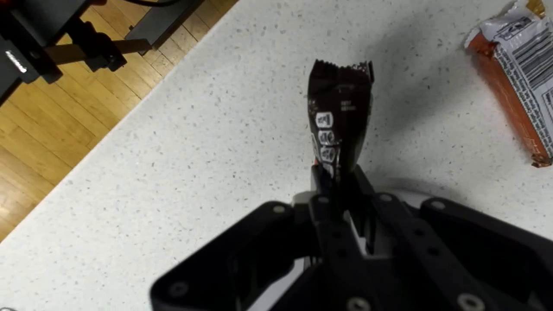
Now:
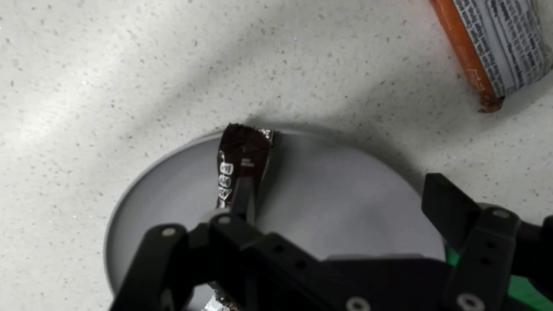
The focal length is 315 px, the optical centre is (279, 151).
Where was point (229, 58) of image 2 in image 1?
hidden
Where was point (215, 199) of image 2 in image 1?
hidden
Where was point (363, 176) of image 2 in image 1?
hidden
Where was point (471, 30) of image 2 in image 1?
[530, 114]
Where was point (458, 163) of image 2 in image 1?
[513, 202]
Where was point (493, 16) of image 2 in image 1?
[547, 104]
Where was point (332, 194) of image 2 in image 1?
hidden
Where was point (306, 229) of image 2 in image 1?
hidden
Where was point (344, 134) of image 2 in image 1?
[421, 186]
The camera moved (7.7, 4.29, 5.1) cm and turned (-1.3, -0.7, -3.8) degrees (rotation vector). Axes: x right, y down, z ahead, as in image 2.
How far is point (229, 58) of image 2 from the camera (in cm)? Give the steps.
Match in image 1: hidden, so can't triangulate
Depth ≈ 19.6 cm
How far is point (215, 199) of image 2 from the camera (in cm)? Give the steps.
Match in image 1: hidden, so can't triangulate
Depth ≈ 23.6 cm
